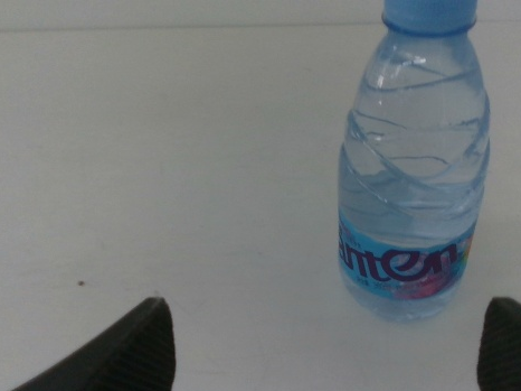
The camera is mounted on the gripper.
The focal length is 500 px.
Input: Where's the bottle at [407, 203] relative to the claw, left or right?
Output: right
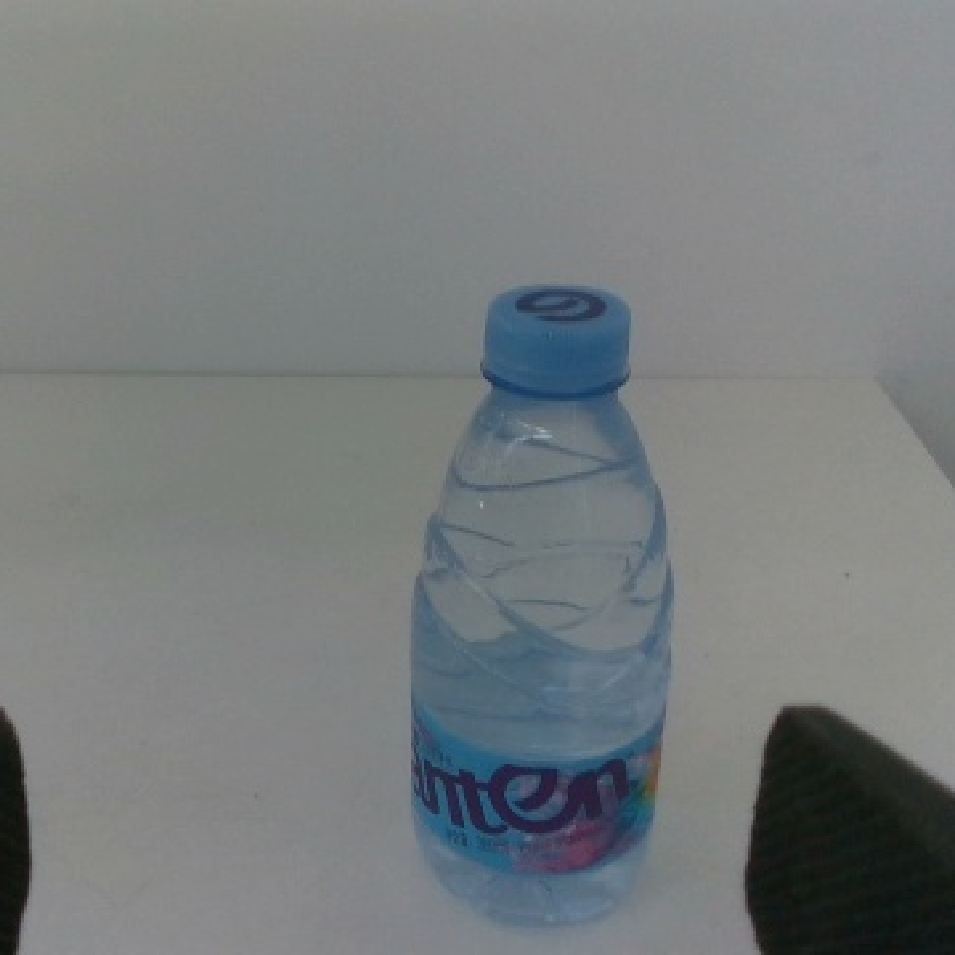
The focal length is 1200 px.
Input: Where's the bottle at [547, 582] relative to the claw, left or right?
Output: right
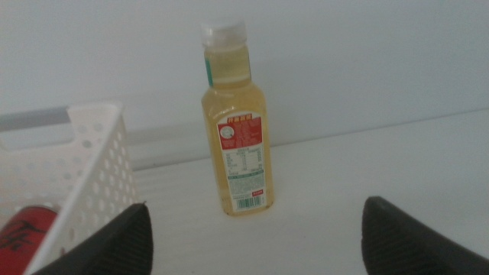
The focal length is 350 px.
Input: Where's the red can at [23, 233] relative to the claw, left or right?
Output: left
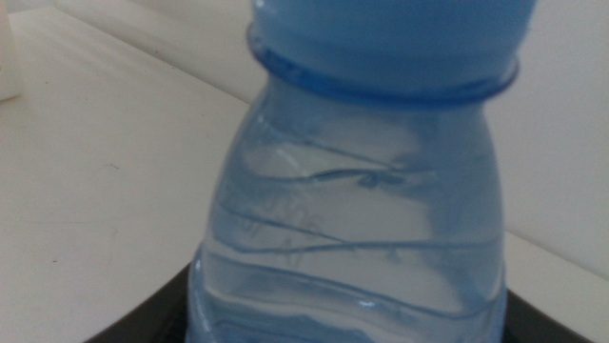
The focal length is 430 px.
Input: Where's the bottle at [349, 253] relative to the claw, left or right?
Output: right
